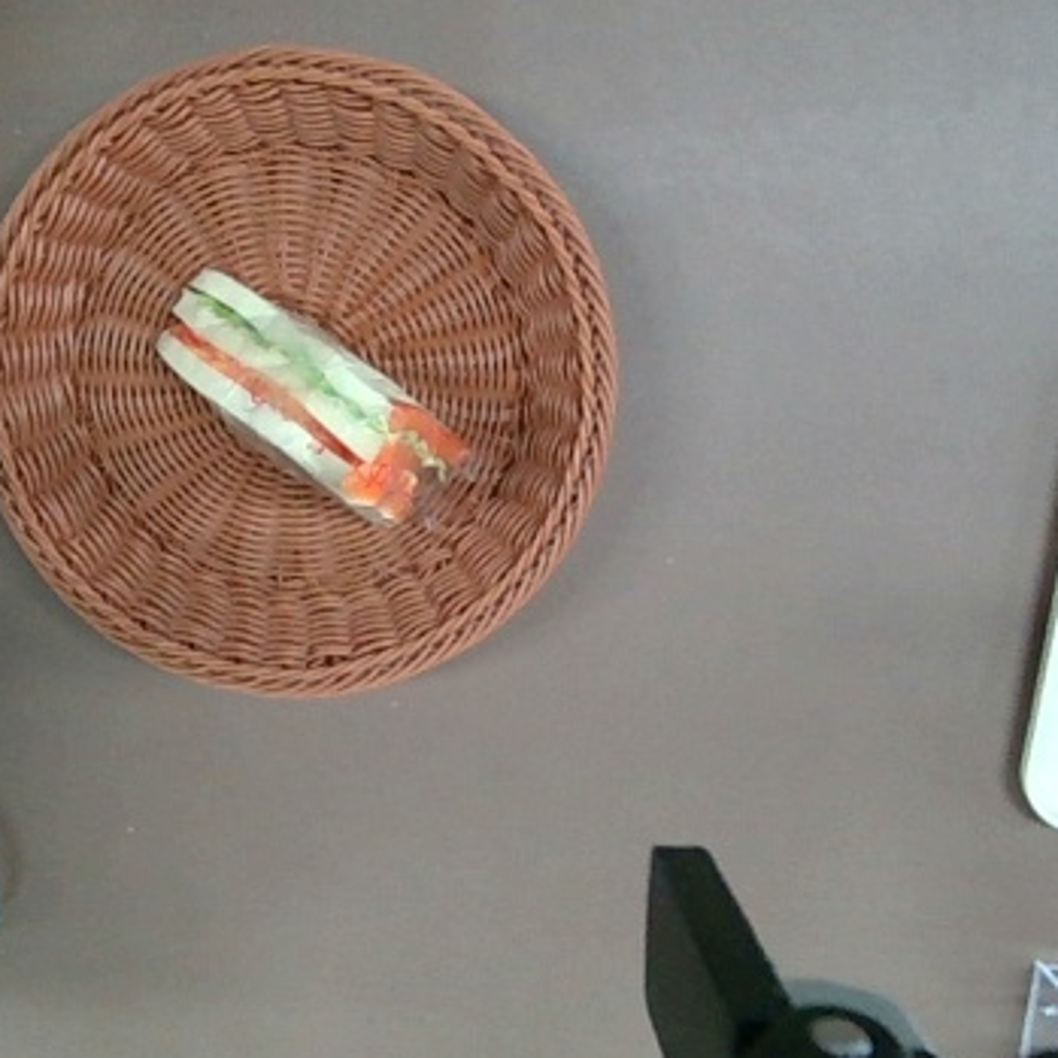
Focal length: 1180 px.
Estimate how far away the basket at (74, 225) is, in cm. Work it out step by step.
Real size ≈ 29.1 cm
Edge pixels: (62, 143), (523, 604)
Size in the image = √((523 − 62)² + (604 − 143)²) = 652 px
Depth = focal length × real size ÷ size in the image = 1180 × 29.1 ÷ 652 = 52.7 cm
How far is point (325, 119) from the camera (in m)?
0.54
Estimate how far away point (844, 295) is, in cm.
57.3
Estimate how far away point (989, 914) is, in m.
0.63
